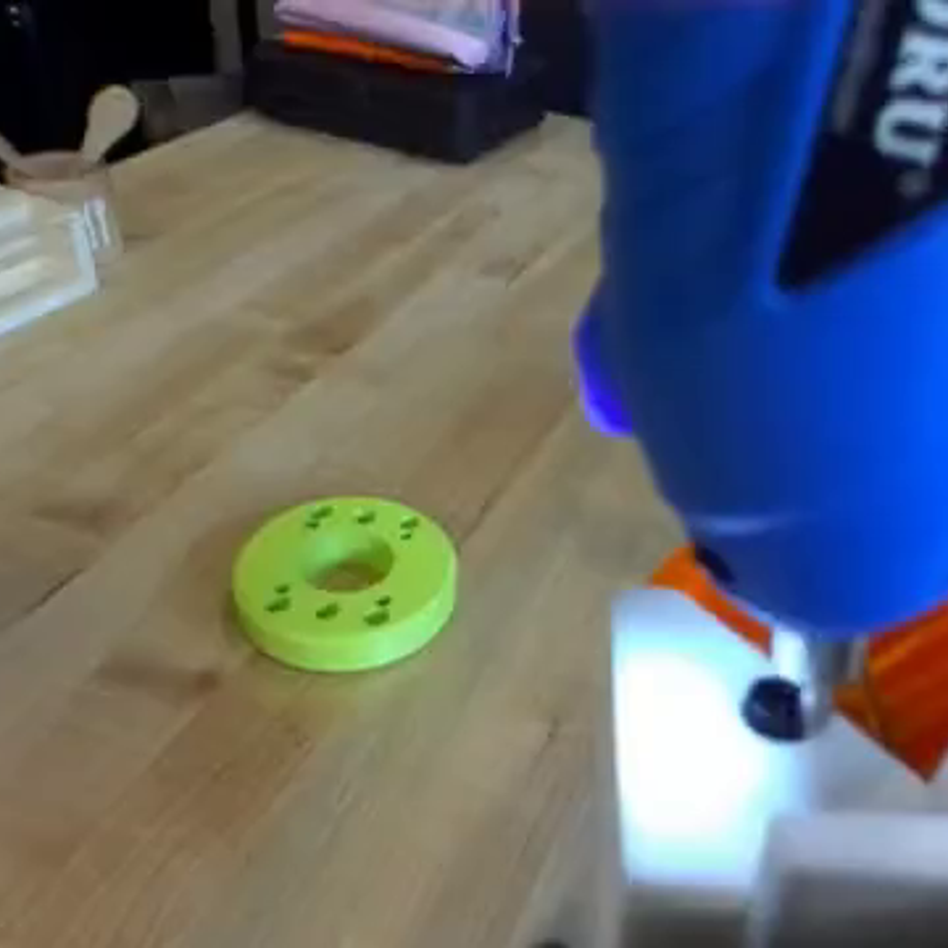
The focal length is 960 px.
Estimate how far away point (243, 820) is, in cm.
31.7
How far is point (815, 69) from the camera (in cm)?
8.7
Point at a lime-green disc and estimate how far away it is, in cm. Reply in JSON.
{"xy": [348, 562], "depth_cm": 40.7}
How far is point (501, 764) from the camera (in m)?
0.34
